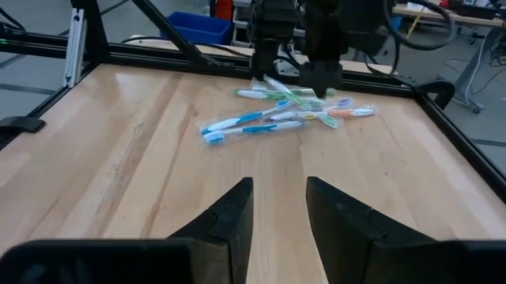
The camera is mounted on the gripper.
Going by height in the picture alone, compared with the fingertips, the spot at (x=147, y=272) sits lower.
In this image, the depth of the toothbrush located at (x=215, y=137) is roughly 0.41 meters.
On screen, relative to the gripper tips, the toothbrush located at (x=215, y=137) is higher.
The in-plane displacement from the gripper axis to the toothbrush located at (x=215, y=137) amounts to 0.07 meters left and 0.08 meters down.
